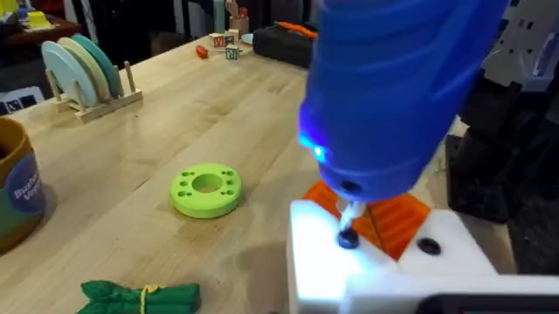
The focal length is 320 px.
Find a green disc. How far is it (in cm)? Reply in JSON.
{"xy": [206, 184], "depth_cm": 41.6}
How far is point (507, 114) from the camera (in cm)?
36.3
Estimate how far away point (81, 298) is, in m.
0.290
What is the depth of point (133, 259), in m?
0.326
